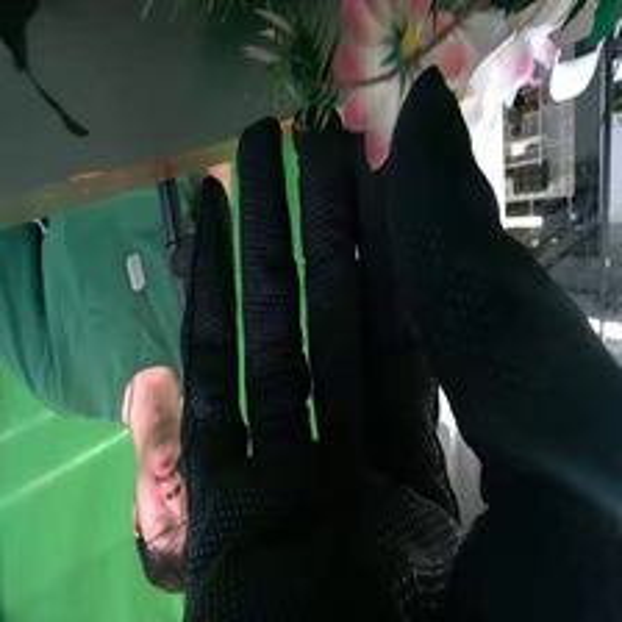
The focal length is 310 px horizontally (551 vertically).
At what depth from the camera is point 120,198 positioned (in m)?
0.638

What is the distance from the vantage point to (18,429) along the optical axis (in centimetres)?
101.0

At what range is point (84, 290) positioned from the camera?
62.4 cm

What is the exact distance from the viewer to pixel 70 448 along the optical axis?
3.541 feet

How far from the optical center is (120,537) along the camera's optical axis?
117.3 centimetres

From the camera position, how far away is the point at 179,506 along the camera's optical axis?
702 mm

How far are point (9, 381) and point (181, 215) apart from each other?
3.434 ft

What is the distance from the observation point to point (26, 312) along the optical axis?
0.603 meters

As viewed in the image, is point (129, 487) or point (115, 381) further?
point (129, 487)

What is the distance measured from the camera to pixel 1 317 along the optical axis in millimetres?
589

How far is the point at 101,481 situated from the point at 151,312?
0.698 m

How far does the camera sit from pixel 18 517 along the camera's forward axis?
102.8 cm

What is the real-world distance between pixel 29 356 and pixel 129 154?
595mm

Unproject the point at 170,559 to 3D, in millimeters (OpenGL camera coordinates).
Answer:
(-325, -320, -707)

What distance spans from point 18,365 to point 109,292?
0.178 metres

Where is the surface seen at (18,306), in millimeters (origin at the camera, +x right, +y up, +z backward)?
(-571, 2, -600)

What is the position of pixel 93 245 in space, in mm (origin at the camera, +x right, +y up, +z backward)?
(-443, 71, -624)

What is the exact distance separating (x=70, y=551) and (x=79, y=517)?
0.228ft

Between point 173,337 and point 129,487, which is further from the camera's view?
point 129,487

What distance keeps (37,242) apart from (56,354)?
5.02 inches
